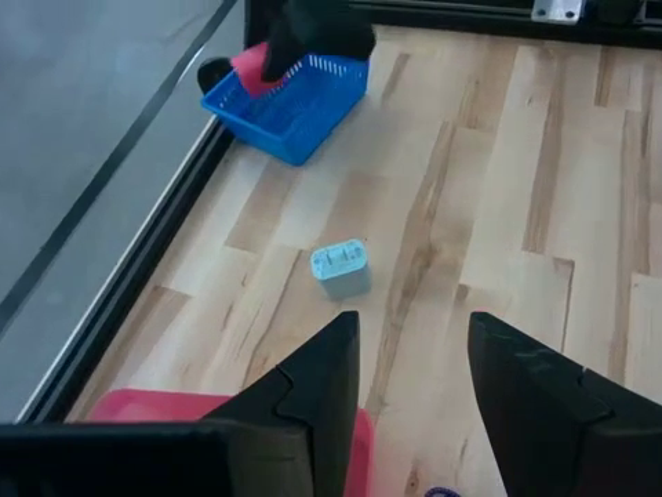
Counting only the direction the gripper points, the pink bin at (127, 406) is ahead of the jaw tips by 14.7 cm.
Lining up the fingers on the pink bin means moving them 17.6 cm left and 14.3 cm down.
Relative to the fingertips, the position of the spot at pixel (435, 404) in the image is lower.
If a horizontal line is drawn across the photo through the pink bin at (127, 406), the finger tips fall above it.
